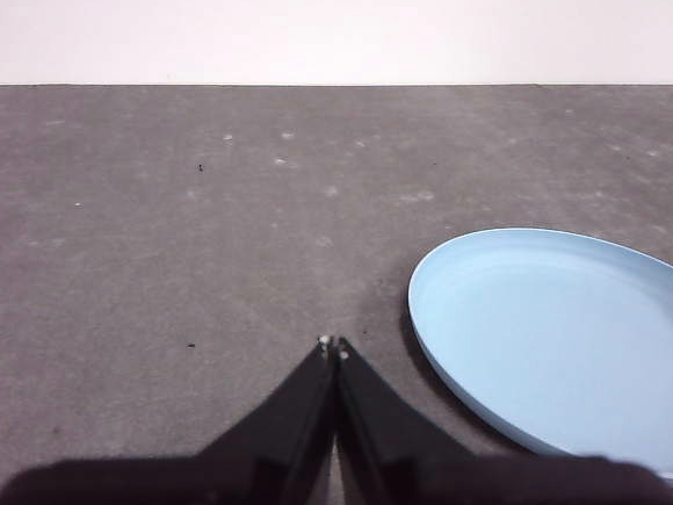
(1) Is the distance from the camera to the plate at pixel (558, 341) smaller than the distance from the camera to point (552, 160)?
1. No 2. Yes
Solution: 2
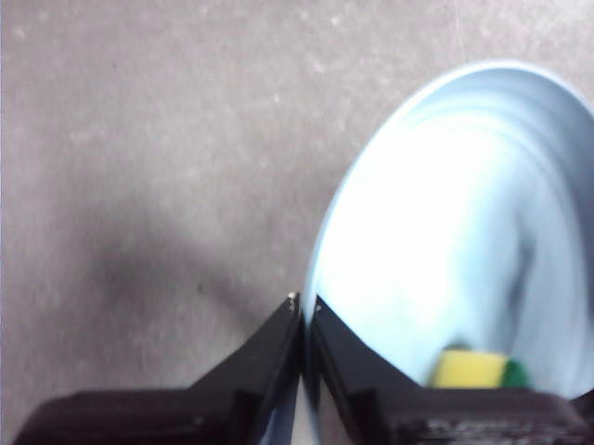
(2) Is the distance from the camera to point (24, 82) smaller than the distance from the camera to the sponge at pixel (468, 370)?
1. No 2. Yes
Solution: 1
